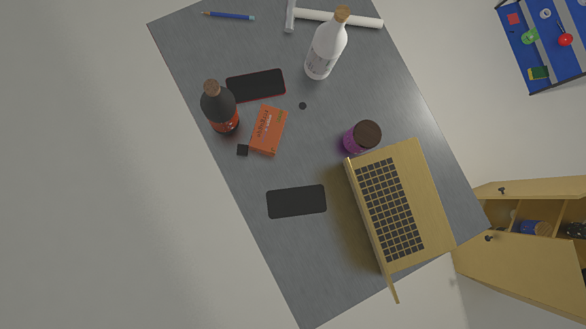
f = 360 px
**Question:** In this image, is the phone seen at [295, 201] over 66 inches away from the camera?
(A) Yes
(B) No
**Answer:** B

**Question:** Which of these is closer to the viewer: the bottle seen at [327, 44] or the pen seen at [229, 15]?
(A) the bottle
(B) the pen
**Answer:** A

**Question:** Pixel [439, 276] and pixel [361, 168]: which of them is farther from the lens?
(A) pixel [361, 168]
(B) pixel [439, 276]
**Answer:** B

